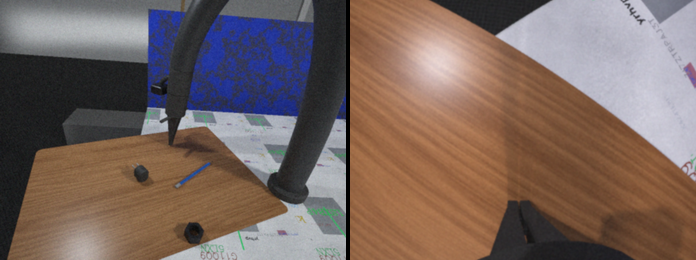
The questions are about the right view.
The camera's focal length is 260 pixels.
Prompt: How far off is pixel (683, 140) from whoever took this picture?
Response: 6.5 inches

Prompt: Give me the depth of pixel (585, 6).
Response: 6.4 inches

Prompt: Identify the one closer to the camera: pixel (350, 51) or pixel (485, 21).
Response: pixel (350, 51)

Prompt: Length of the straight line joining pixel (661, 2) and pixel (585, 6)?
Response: 2.7 inches

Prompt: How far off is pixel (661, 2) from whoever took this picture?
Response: 6.5 inches

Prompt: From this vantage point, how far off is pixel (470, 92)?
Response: 6.2 inches

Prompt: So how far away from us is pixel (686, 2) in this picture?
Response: 6.5 inches

